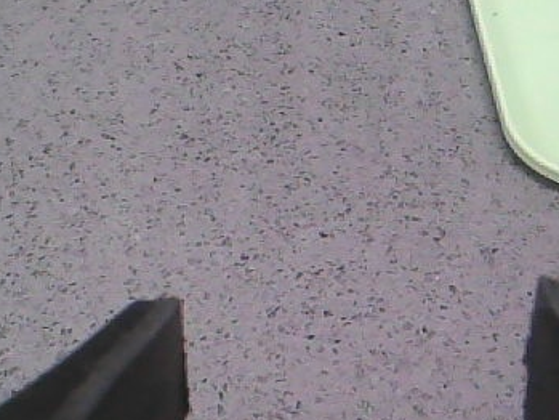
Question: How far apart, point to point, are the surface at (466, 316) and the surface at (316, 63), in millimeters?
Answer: They're about 142 millimeters apart.

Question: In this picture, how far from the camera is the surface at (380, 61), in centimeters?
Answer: Roughly 36.4 centimeters.

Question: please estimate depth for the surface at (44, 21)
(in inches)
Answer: Its depth is about 14.6 inches.

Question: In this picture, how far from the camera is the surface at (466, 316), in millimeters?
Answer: 285 millimeters or so.

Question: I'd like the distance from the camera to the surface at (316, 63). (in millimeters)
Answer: That's 362 millimeters.

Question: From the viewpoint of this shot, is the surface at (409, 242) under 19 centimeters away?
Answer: No.

